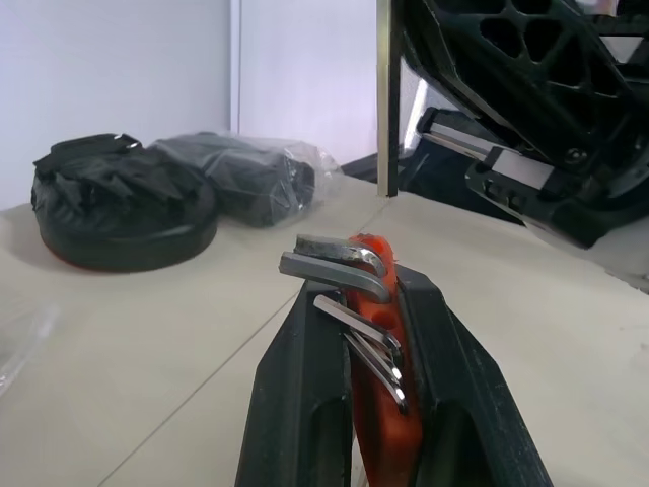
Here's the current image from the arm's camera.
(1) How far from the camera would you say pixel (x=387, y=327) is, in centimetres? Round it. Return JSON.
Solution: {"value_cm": 7}
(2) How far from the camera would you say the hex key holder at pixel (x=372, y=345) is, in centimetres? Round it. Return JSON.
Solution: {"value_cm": 7}
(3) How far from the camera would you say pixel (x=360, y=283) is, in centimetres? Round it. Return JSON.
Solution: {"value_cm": 7}
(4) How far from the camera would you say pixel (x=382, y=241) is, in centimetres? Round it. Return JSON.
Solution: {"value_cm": 9}
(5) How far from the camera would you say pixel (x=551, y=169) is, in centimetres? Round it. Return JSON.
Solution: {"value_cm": 10}
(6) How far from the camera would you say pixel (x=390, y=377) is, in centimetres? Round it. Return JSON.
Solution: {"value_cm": 6}
